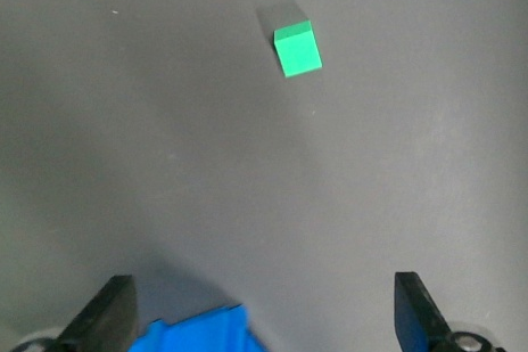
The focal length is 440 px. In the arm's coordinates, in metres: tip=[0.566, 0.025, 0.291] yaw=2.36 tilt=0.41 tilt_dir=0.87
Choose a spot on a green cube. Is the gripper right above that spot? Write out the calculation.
Green cube: at (297, 49)
Spot straight below the gripper: (272, 53)
Offset right in the picture ≈ 0.023 m
Offset up in the picture ≈ 0.014 m
Picture right, in the arm's axes = (cos(yaw), sin(yaw)) = (cos(2.36), sin(2.36)) = (-0.710, 0.704)
Picture up, in the arm's axes = (-sin(yaw), cos(yaw)) = (-0.704, -0.710)
Move = offset right · picture right + offset up · picture up = 0.023 · (-0.710, 0.704) + 0.014 · (-0.704, -0.710) = (-0.026, 0.006) m
Target = tip + move = (0.566, 0.025) + (-0.026, 0.006) = (0.540, 0.031) m
Length of the move = √((-0.026)² + 0.006²) = 0.027 m
Lined up (within 0.02 m)? 0.027 ≥ 0.02, so no
